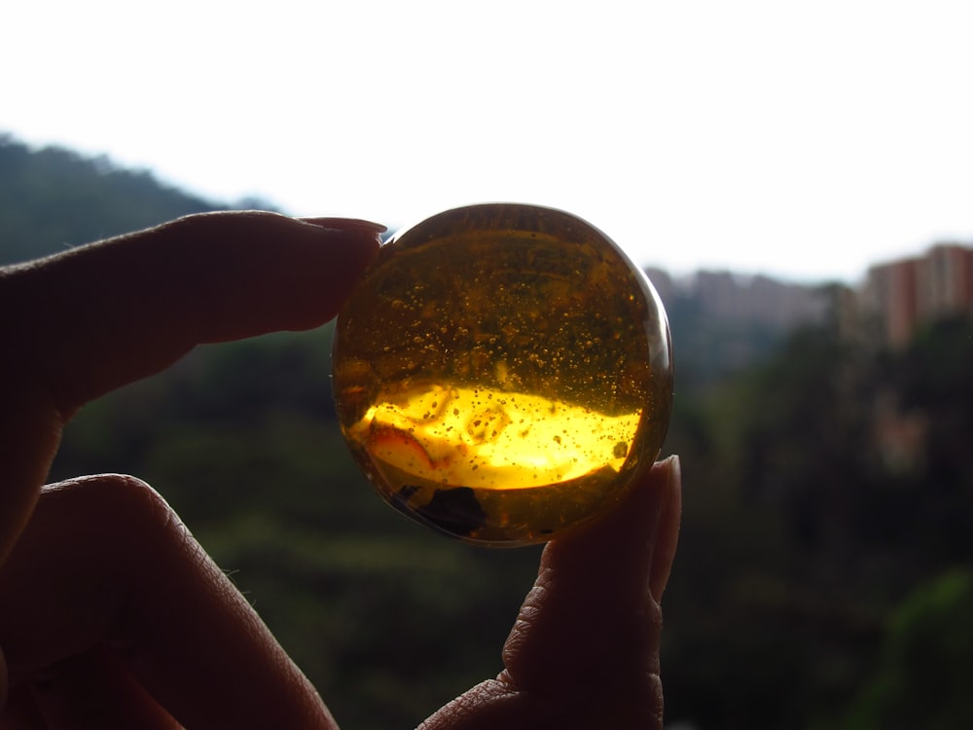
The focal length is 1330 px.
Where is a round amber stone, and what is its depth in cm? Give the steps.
Pixel: (502, 373)
Edges: (336, 346), (671, 396)
Span in the image = sqrt((671 - 336)^2 + (396 - 346)^2) = 339 px
Actual span ≈ 4.1 cm
Depth = focal length * actual span / span in the image = 1330 * 4.1 / 339 = 16.1 cm
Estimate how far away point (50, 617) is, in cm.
16.6
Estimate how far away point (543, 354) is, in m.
0.157
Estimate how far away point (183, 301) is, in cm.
15.4
